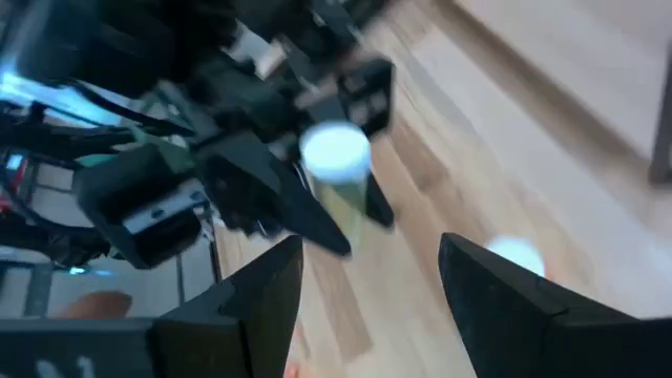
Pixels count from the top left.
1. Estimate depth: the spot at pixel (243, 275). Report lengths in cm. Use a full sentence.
The spot at pixel (243, 275) sits 7.6 cm from the camera.
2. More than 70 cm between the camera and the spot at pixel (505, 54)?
No
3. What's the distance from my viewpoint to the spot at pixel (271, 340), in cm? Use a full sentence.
In camera coordinates, the spot at pixel (271, 340) has a depth of 7.5 cm.
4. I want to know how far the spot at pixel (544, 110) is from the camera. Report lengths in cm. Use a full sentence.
The spot at pixel (544, 110) lies at roughly 32.5 cm from the camera.
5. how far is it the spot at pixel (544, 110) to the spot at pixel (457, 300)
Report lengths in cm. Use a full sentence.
A string stretched from the spot at pixel (544, 110) to the spot at pixel (457, 300) would measure 30.6 cm.
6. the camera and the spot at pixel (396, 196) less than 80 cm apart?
Yes
